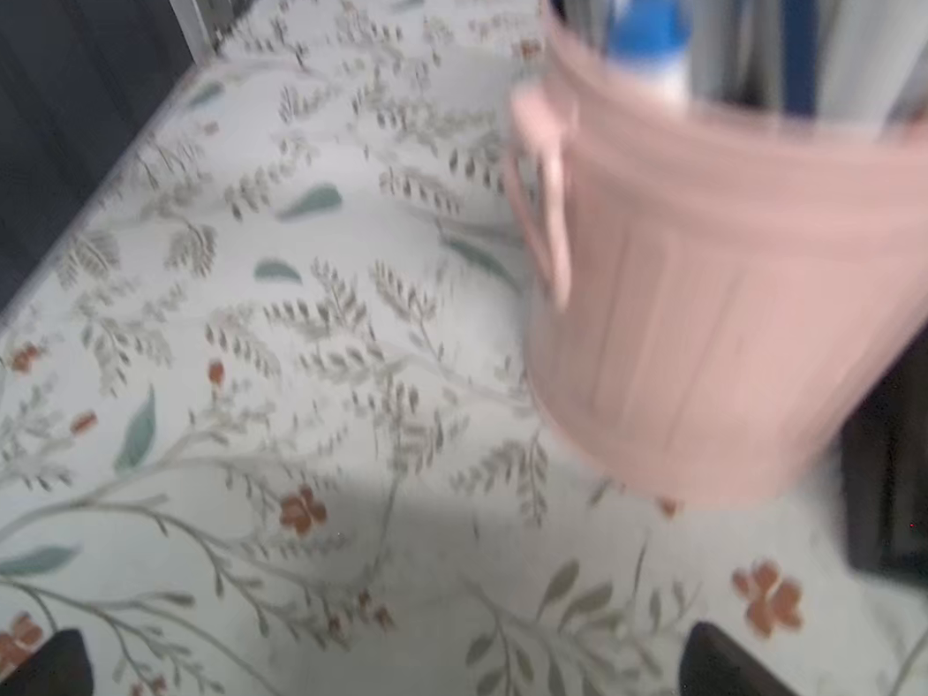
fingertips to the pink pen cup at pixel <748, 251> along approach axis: 3.0 centimeters
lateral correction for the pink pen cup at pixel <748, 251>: right
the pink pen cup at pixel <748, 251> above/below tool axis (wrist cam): up by 5.3 centimeters
